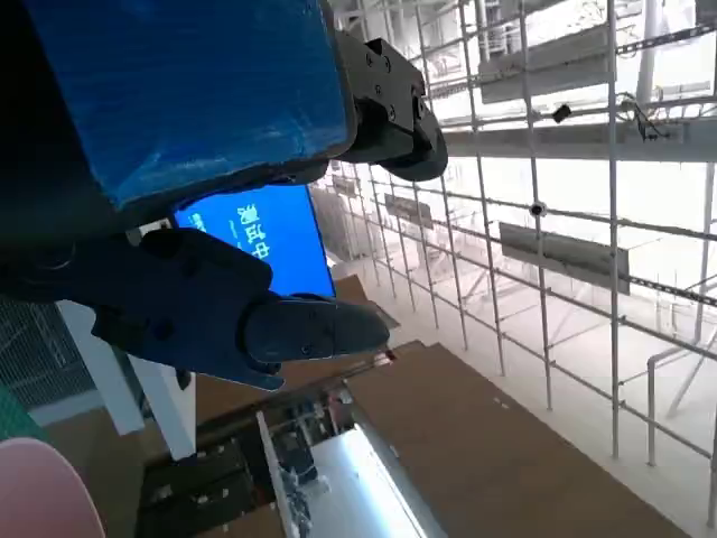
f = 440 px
Operator: What depth would a depth sensor at the camera report for the spot at pixel column 150, row 380?
Robot: I'd estimate 101.1 cm.
Operator: If I drew a straight line from the spot at pixel column 267, row 252 to the spot at pixel column 118, row 392, how long would it be?
Robot: approx 50.1 cm
Operator: Tell me which of the spot at pixel column 267, row 252 and the spot at pixel column 184, row 432 is more distant from the lens.
Robot: The spot at pixel column 267, row 252 is deeper.
Operator: Could you work out the distance between the spot at pixel column 278, row 260 and the spot at pixel column 294, row 262?
Robot: approx 4.7 cm
Operator: I want to know how far the spot at pixel column 241, row 216 is from the spot at pixel column 150, row 380.
Robot: Looks like 46.4 cm.
Operator: For this image, determine the depth of the spot at pixel column 241, row 216.
Robot: Maybe 117.8 cm.
Operator: What distance is the spot at pixel column 278, row 260 from the camera at?
Robot: Somewhere near 125.0 cm.
